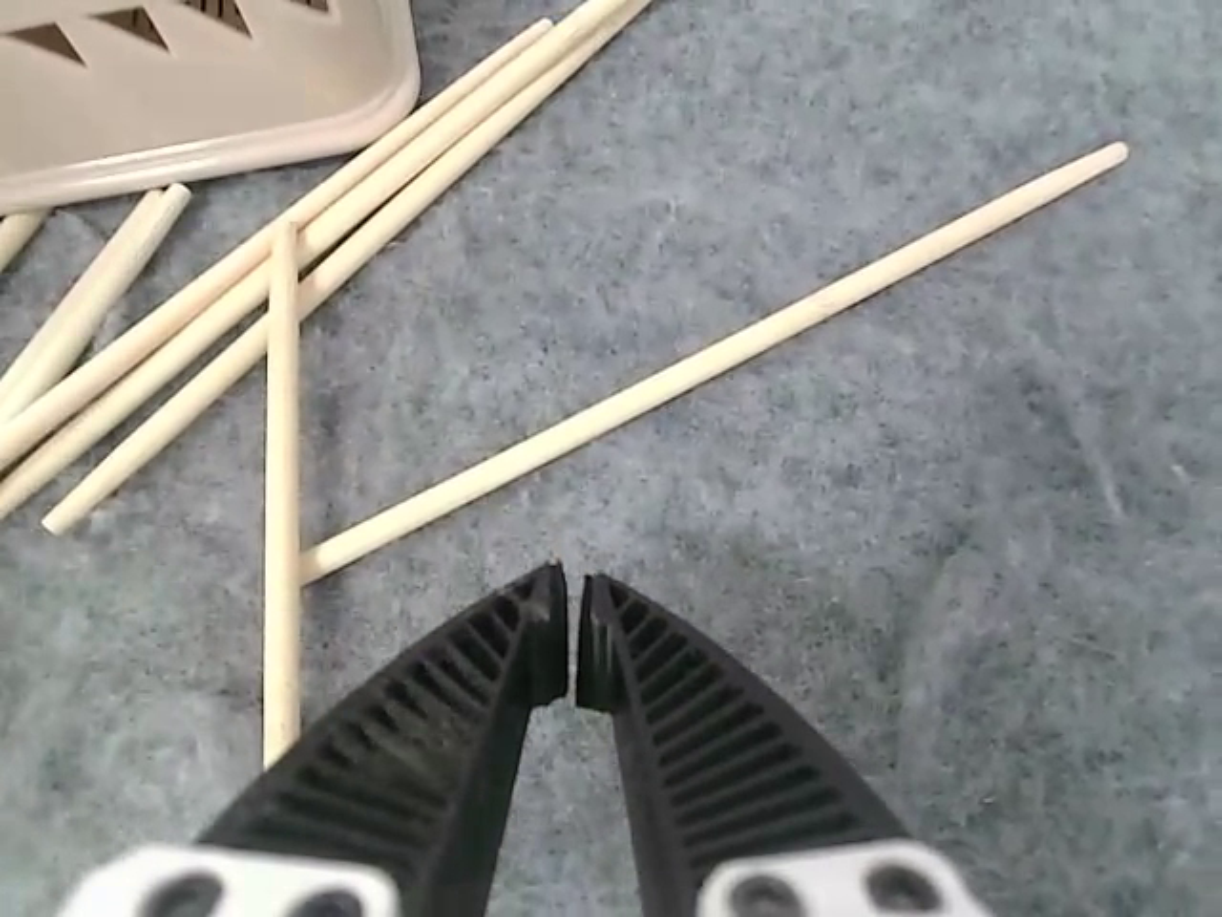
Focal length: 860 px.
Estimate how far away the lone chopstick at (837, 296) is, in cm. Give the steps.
Real size: about 19.3 cm
Edge pixels: (300, 571), (1127, 149)
Apparent size = sqrt((1127 - 300)^2 + (571 - 149)^2) = 928 px
Distance = focal length * real size / apparent size = 860 * 19.3 / 928 = 17.9 cm
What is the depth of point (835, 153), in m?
0.190
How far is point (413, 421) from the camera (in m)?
0.169
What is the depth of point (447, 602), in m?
0.156
